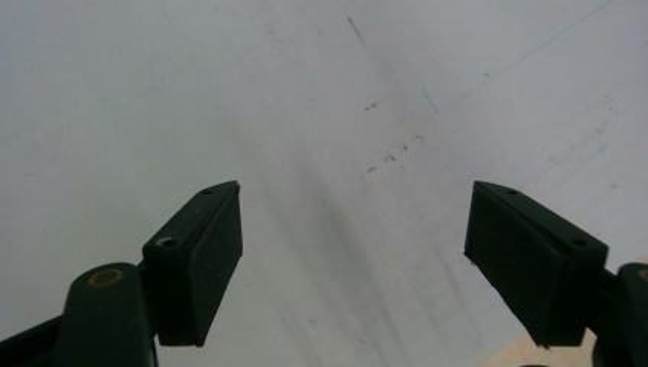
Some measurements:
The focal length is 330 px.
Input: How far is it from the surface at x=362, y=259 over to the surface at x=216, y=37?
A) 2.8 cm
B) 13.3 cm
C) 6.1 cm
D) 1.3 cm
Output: B)
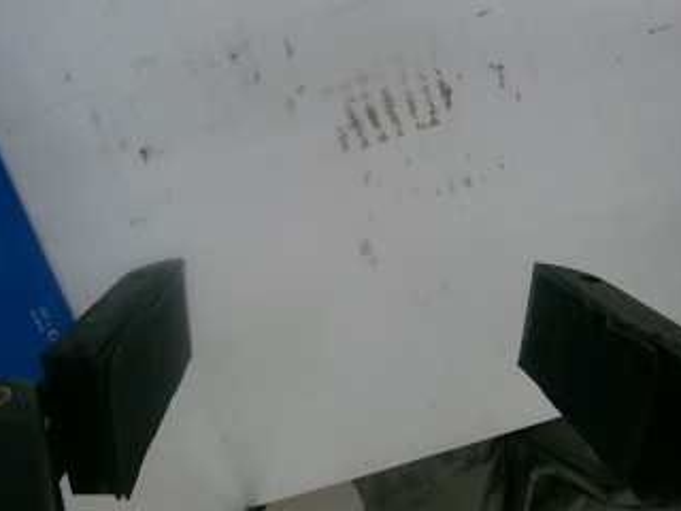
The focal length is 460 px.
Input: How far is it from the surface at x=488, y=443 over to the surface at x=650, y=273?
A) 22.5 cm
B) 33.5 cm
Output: A)
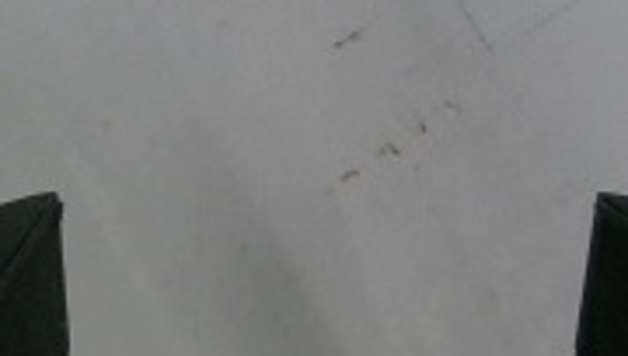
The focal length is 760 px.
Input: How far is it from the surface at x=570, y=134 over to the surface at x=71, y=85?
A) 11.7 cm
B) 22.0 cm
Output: A)
